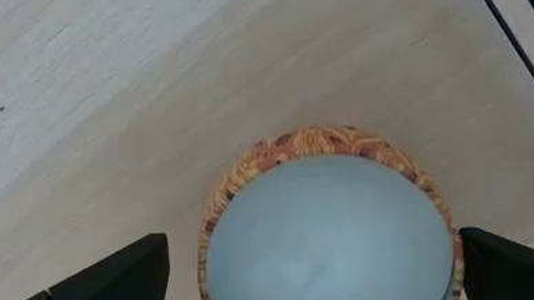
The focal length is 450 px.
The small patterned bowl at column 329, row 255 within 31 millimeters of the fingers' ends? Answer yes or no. Yes.
